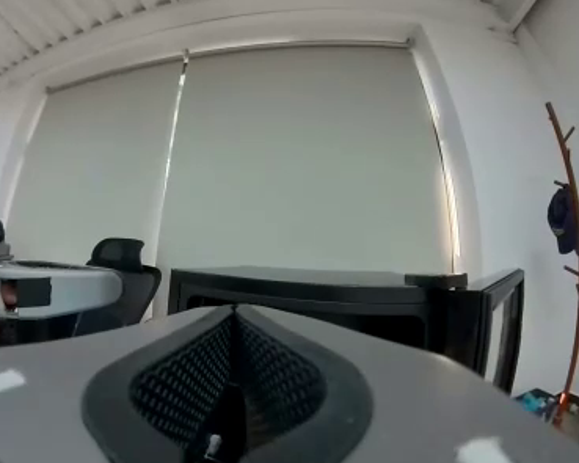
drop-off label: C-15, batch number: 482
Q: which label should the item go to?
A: it should go to C-15.
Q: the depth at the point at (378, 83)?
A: 136 centimeters
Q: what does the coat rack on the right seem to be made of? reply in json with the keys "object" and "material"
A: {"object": "coat rack", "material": "wood"}
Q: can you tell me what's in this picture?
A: it's a low view of a white room with big windows covered by pale roller blinds, a black box-like thing with its door open, a dark office chair on the left and a coat rack with a cap on the right.
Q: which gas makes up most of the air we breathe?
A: nitrogen
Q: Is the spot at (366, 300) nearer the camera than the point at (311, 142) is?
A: yes
